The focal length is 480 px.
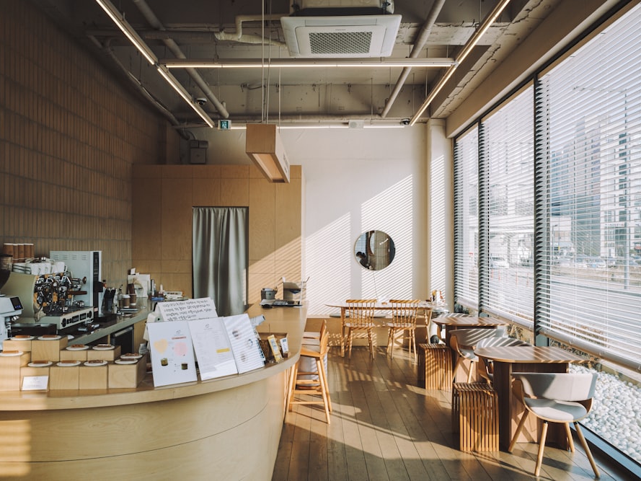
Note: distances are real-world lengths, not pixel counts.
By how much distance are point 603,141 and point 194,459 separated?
4163 millimetres

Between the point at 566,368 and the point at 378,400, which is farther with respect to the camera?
the point at 378,400

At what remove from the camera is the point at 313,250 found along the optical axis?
915 cm

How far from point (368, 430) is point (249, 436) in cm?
194

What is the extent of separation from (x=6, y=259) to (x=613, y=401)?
5.52m

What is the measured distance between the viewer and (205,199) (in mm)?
7965

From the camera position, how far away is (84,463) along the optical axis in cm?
250

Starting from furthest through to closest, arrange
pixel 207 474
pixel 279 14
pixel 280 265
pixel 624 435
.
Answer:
1. pixel 280 265
2. pixel 279 14
3. pixel 624 435
4. pixel 207 474

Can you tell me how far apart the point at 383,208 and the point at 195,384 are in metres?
6.98

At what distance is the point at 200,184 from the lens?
26.1ft

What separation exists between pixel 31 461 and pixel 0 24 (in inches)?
161

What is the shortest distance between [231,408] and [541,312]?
3881 millimetres

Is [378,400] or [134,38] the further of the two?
[378,400]

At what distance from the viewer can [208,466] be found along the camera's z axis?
9.19ft

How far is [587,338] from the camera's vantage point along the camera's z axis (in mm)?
4370

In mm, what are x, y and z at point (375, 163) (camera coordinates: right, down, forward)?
(1058, -1492, 9193)

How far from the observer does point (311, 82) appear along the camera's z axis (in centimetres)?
902

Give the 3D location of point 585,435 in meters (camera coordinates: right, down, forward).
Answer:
(2.47, 1.82, 4.44)

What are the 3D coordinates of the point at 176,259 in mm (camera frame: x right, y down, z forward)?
(-2416, 313, 7974)

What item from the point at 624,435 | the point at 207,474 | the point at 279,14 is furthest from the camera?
the point at 279,14

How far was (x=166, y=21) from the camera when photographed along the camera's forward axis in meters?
5.16

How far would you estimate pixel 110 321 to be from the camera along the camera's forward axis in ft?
17.4

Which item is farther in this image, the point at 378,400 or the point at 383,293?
the point at 383,293
